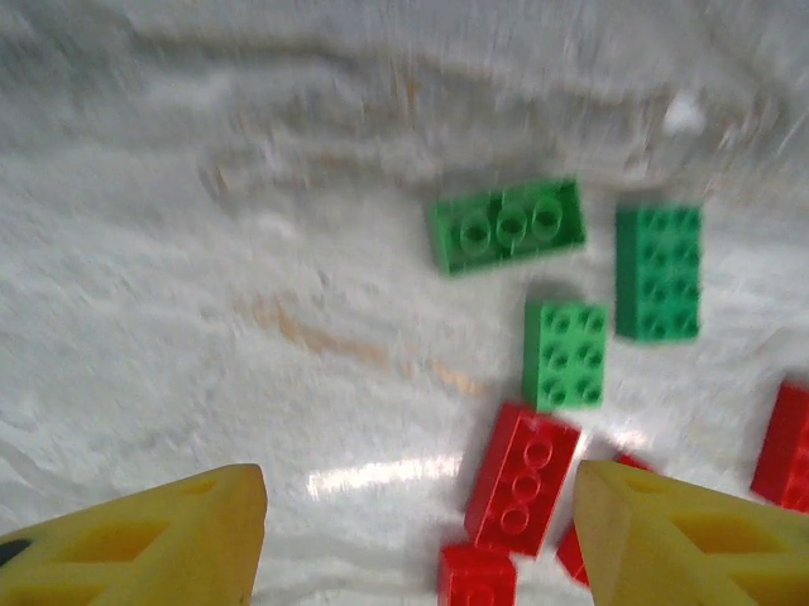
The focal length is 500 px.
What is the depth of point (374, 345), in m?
0.228
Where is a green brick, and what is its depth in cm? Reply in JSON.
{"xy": [565, 333], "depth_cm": 22.0}
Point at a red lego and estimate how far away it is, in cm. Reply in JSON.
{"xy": [779, 479], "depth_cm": 25.1}
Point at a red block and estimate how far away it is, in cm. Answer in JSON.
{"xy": [523, 470], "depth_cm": 22.2}
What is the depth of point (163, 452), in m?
0.219
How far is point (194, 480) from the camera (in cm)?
8.2
